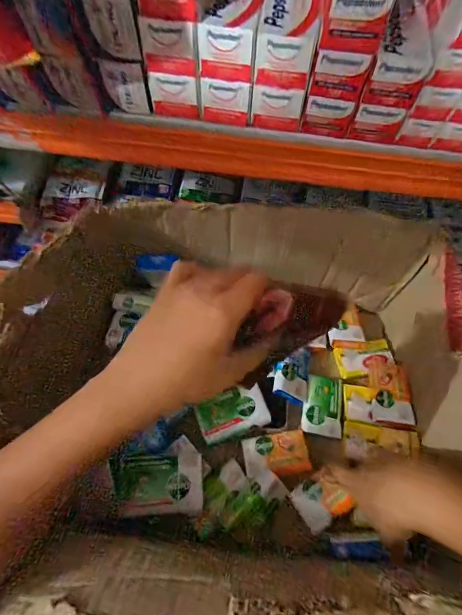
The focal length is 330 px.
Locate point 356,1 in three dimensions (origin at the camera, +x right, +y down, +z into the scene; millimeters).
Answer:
(81, -198, 216)

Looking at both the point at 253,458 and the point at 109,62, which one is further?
the point at 253,458

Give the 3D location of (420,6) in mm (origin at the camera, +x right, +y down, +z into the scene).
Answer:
(153, -244, 271)

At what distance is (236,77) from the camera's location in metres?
0.271

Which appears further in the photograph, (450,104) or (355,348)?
(355,348)

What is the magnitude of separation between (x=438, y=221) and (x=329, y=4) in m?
0.359

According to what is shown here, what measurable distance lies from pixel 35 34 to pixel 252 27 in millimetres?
164

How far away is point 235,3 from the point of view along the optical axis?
254 millimetres

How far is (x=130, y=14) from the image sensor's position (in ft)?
0.797

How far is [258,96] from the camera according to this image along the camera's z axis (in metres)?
0.283

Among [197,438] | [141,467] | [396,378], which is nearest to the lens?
[141,467]

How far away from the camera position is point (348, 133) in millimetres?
303

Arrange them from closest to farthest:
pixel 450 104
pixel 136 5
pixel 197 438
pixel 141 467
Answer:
pixel 136 5
pixel 450 104
pixel 141 467
pixel 197 438

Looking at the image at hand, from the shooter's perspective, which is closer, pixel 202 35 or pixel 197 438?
pixel 202 35

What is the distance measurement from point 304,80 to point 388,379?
1.155 feet

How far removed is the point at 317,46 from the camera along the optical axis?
9.70 inches

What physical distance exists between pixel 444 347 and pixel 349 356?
11.4 cm

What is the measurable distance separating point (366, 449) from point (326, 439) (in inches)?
1.84

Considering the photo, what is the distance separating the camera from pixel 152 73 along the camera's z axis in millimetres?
277

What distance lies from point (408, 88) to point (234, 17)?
5.64 inches

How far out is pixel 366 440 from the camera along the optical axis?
406 mm

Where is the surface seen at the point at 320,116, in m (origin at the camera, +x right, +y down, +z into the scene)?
(0.078, -0.166, 0.291)

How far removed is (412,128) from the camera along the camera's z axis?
0.291 m
